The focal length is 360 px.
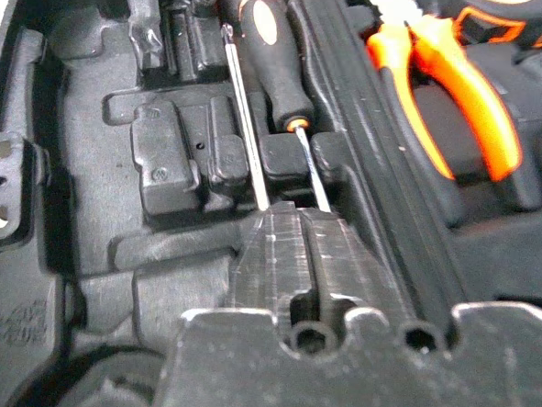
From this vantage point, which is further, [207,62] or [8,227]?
[207,62]

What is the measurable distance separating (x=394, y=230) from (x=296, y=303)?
0.224 ft

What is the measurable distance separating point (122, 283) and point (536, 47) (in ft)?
0.693

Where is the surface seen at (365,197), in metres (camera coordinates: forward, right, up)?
(0.129, 0.033, 0.002)

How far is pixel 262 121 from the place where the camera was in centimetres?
14.5

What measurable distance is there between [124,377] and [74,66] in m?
0.136

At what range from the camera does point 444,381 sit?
0.045 metres

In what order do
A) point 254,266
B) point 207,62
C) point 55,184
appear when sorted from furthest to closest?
point 207,62 → point 55,184 → point 254,266

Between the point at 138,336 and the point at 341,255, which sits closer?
the point at 341,255

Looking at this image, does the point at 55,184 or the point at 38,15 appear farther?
the point at 38,15

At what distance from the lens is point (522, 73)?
0.160 m

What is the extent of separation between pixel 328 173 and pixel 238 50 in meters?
0.074

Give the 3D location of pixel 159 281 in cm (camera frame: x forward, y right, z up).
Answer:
(11.6, -3.5, -2.5)

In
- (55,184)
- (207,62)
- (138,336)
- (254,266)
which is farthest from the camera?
(207,62)

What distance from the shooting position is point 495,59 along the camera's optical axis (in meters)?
0.164

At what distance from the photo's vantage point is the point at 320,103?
0.147 m

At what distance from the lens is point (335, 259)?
0.072 meters

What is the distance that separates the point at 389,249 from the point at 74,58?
15.9cm

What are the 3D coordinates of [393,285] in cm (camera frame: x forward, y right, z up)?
(6.8, 2.3, -1.5)

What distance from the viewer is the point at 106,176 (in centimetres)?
14.5

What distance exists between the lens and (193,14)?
0.564 feet

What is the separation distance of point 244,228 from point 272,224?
0.047m

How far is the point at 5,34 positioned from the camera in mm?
149
